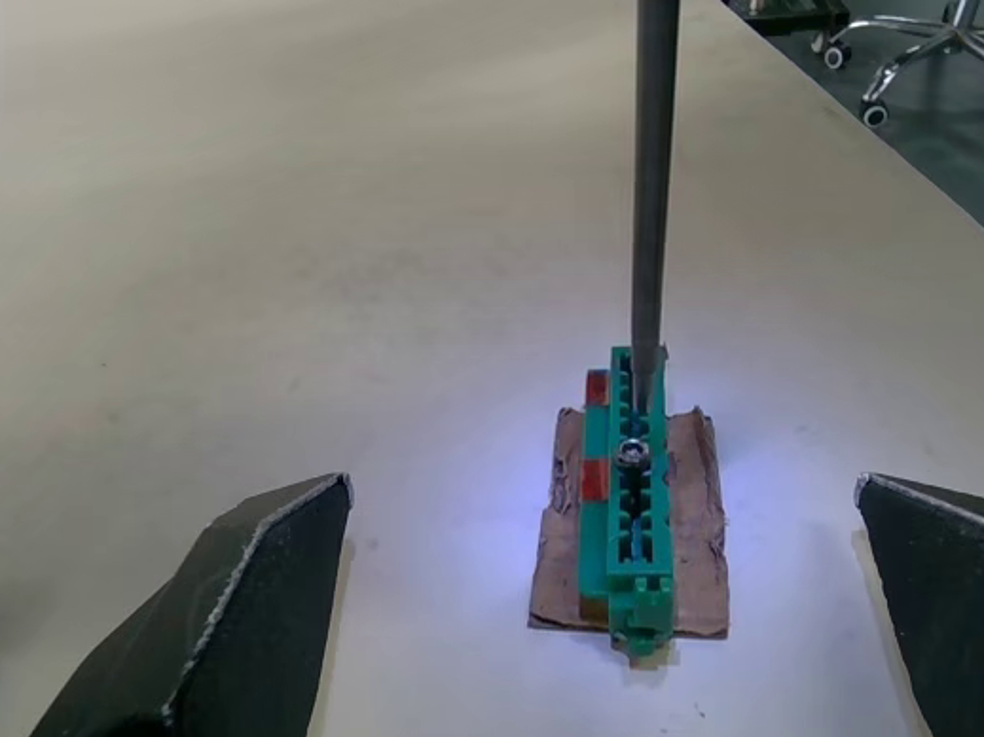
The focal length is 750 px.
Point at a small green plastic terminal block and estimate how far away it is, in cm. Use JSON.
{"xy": [626, 554], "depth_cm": 9.9}
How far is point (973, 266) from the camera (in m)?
0.15
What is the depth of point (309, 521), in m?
0.09
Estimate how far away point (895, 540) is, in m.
0.09
